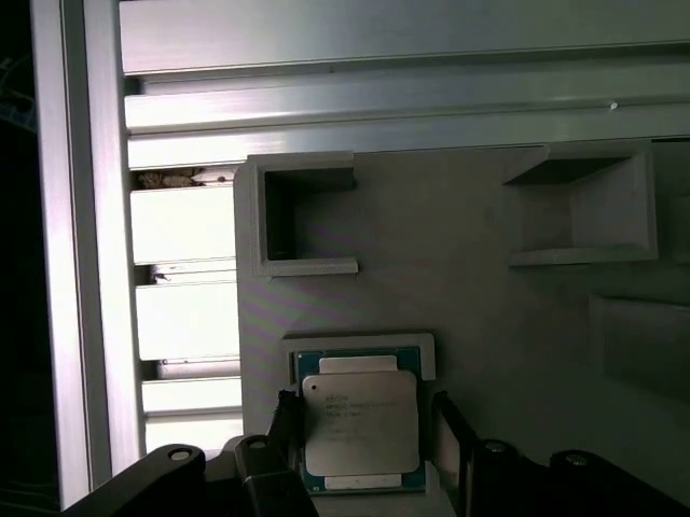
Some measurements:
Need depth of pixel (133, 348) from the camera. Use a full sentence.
The camera sees pixel (133, 348) at a depth of 177mm.
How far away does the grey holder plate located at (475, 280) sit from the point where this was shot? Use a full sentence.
The camera is separated from the grey holder plate located at (475, 280) by 170mm.
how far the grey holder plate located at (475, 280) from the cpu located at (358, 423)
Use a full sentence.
The 3D distance between the grey holder plate located at (475, 280) and the cpu located at (358, 423) comes to 71mm.
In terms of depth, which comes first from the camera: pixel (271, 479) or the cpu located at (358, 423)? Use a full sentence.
Of pixel (271, 479) and the cpu located at (358, 423), the one in front from the camera's view is pixel (271, 479).
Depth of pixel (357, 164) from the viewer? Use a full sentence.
From the lens, pixel (357, 164) is about 171mm away.
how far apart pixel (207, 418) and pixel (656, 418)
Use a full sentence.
The real-world distance between pixel (207, 418) and pixel (656, 418) is approximately 183mm.
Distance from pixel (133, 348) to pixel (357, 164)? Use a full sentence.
As the crow flies, pixel (357, 164) to pixel (133, 348) is 120mm.
